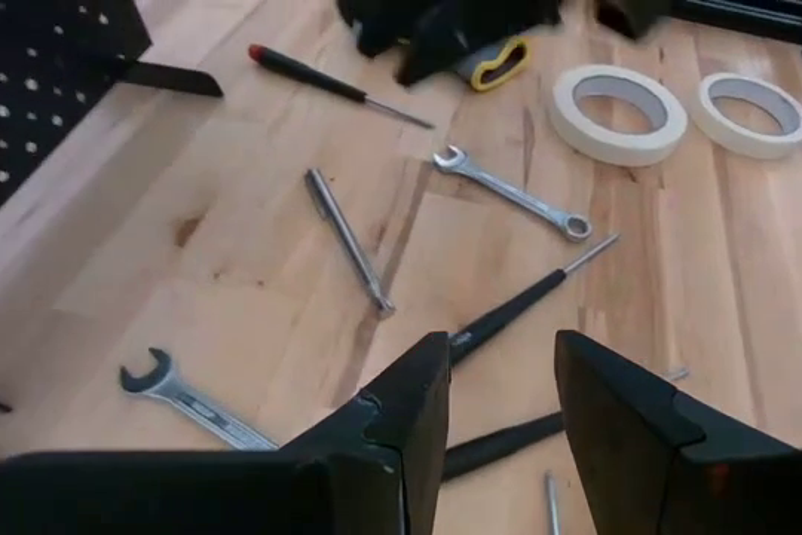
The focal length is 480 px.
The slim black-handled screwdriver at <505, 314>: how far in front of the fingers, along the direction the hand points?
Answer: The slim black-handled screwdriver at <505, 314>: 6.3 in.
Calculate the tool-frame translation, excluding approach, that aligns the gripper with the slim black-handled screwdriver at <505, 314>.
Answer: It's 0.6 in to the right and 2.5 in down.
